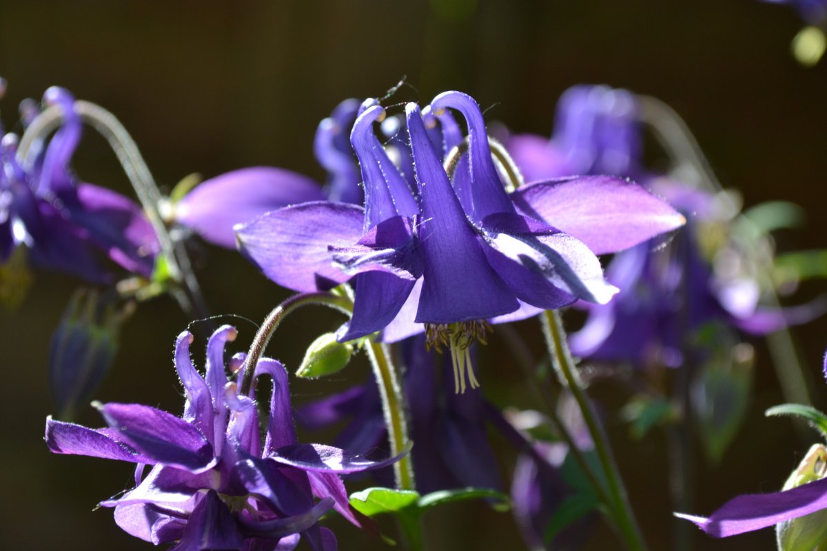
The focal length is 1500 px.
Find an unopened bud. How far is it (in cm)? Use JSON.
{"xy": [83, 348], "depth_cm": 20.0}
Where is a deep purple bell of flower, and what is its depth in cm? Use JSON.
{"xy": [455, 238], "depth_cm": 15.7}
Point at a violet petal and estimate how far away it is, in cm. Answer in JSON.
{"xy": [241, 200], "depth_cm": 20.3}
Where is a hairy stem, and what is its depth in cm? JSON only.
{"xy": [139, 186], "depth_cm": 19.9}
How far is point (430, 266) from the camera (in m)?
0.156
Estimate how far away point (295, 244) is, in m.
0.161
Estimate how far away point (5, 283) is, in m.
0.201
